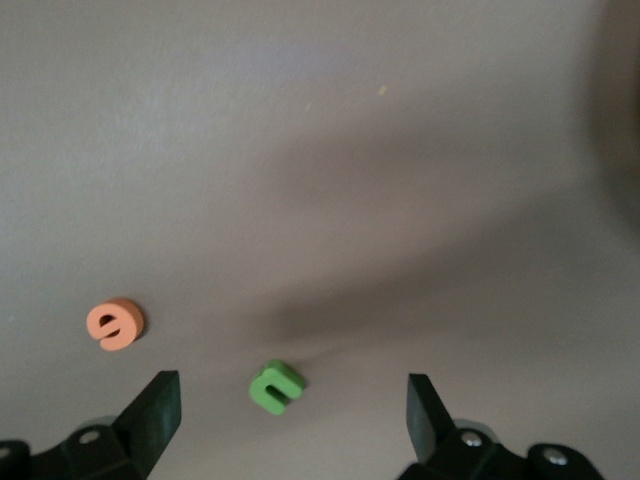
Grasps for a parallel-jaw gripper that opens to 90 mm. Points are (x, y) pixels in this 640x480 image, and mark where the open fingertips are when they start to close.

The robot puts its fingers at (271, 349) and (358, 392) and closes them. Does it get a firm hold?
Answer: No

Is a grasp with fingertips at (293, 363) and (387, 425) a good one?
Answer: No

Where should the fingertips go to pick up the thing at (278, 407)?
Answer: [[242, 359], [307, 410]]

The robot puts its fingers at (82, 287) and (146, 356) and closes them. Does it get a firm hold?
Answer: Yes

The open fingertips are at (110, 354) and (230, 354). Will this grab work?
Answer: No

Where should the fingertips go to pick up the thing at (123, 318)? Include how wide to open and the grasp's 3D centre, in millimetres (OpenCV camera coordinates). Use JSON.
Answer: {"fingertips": [[83, 288], [151, 351]], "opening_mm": 47, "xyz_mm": [-107, 42, 202]}

